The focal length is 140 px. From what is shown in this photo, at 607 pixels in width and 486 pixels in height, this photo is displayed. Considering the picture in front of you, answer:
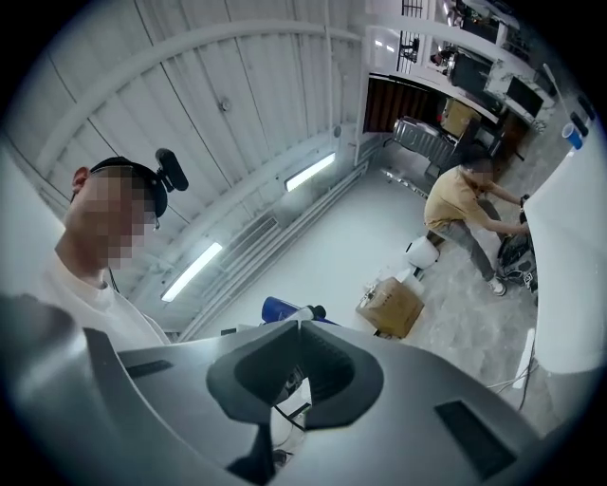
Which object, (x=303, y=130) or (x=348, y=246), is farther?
(x=348, y=246)

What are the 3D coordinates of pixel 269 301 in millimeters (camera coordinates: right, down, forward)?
(-56, 96, 257)

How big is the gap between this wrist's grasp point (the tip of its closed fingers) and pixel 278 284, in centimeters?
286.1

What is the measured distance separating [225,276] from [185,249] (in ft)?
3.504

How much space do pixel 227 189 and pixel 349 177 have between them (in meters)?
2.853

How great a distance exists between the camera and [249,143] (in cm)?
151.3

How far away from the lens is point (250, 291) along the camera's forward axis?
9.424 ft

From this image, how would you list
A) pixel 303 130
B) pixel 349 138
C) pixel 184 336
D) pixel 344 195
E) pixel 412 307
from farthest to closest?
1. pixel 344 195
2. pixel 349 138
3. pixel 184 336
4. pixel 303 130
5. pixel 412 307

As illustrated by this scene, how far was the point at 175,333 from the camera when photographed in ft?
7.053

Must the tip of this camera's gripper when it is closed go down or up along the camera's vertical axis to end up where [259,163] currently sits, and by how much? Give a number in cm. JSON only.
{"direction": "up", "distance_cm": 126.7}

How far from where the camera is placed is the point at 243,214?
216.0 cm

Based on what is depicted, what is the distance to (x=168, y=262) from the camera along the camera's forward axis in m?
1.422

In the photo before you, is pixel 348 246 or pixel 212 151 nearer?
pixel 212 151

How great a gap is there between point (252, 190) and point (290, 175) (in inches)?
34.25

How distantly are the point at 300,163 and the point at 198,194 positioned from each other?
5.673 feet

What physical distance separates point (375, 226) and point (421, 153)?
6.037 feet

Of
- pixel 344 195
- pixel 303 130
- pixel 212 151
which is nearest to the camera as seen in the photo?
pixel 212 151

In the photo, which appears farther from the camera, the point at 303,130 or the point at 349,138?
the point at 349,138

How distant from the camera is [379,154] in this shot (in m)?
4.025

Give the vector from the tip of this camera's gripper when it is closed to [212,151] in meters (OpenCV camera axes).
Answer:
(-0.956, -1.143, 1.158)

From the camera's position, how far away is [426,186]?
3395 mm

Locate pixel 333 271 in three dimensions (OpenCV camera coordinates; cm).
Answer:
(66.2, 42.0, 281.5)

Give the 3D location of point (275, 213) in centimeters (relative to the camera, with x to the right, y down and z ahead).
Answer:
(-47.8, -71.4, 271.7)

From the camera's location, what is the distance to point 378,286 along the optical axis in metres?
2.155

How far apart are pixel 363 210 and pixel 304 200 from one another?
147.4 cm

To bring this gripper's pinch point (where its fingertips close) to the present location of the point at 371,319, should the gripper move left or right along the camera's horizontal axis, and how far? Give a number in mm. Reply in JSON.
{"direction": "right", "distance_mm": 1168}

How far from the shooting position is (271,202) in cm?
246.7
